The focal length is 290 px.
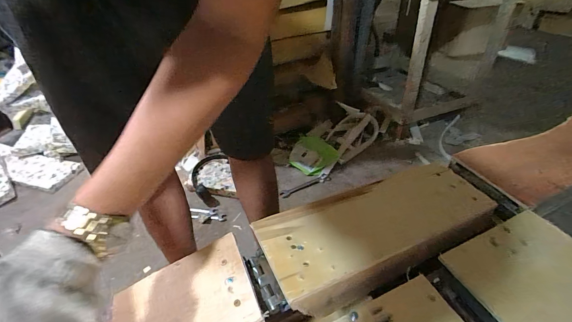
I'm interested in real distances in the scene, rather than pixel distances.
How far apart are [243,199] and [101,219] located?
0.496 m

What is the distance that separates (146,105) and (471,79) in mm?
1840

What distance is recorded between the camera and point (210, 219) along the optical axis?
3.499 feet

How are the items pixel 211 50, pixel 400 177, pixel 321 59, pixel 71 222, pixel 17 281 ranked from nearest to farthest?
pixel 17 281, pixel 71 222, pixel 211 50, pixel 400 177, pixel 321 59

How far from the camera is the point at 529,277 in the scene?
1.371ft

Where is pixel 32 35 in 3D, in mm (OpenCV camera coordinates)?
(-337, -167, 385)

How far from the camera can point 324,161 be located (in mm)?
1251

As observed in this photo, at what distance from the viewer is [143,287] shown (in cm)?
41.9

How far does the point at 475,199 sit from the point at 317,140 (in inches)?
33.34

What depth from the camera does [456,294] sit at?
429 mm

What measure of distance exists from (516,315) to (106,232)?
1.665ft

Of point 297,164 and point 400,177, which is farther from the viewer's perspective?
point 297,164

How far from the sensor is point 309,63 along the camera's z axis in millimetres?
1260

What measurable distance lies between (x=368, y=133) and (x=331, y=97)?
0.247m

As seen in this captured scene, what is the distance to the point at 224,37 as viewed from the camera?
0.927 ft

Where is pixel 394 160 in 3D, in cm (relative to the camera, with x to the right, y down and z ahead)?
(47.8, -0.2, 125.1)

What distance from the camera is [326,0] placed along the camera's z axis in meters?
1.098

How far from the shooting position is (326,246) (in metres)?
0.429

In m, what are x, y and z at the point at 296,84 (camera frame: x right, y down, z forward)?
(0.052, -0.358, 1.346)

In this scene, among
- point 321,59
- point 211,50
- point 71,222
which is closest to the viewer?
point 71,222

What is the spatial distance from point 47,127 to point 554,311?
187.0 cm

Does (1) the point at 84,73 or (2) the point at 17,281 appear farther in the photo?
(1) the point at 84,73

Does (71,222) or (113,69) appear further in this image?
(113,69)
